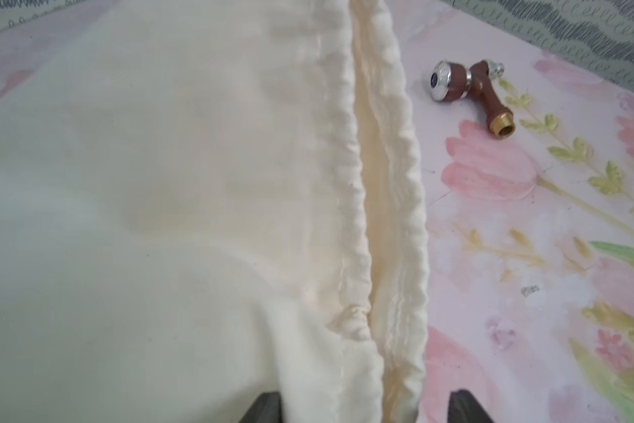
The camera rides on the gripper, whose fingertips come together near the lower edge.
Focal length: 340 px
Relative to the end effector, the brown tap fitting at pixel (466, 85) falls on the right.
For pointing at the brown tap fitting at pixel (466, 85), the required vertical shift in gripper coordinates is up.
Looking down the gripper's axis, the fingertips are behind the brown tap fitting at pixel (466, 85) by 13.2 inches.
